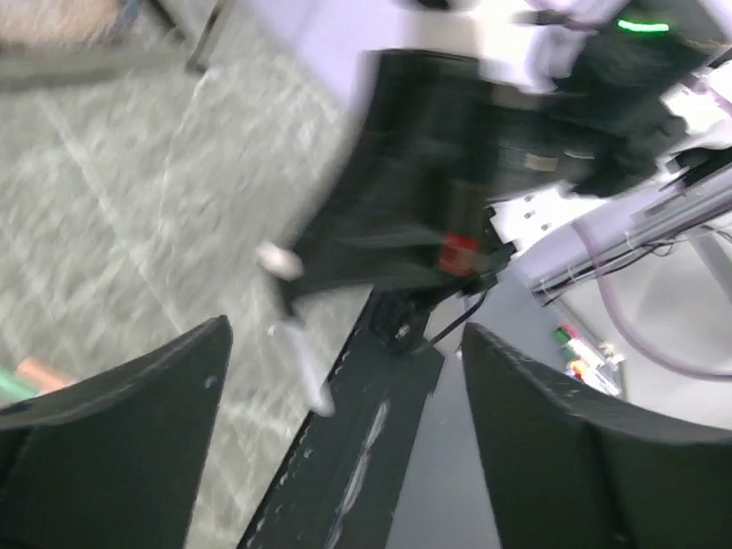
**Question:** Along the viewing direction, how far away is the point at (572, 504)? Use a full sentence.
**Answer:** Along the camera's viewing axis, the point at (572, 504) is 0.07 meters out.

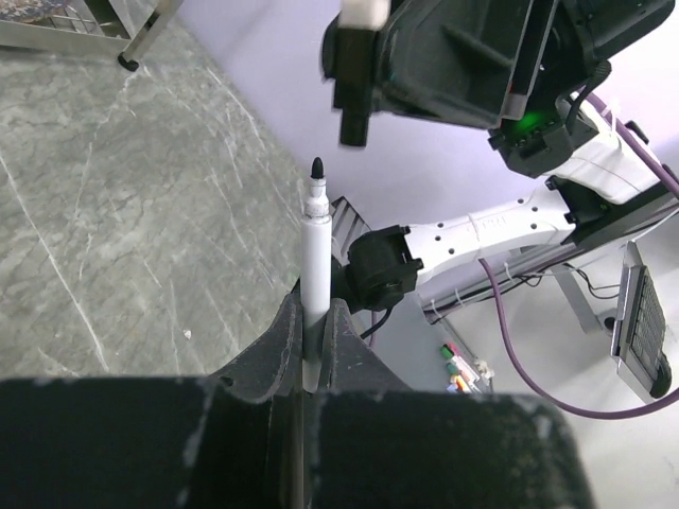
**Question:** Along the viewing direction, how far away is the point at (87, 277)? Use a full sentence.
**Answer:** Along the camera's viewing axis, the point at (87, 277) is 0.33 meters out.

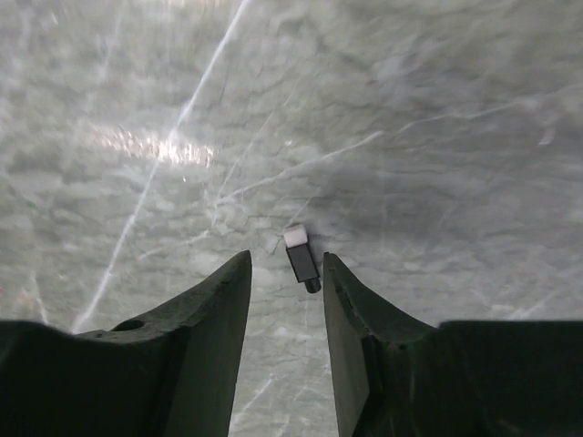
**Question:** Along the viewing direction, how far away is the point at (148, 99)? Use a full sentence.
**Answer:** Along the camera's viewing axis, the point at (148, 99) is 0.17 meters out.

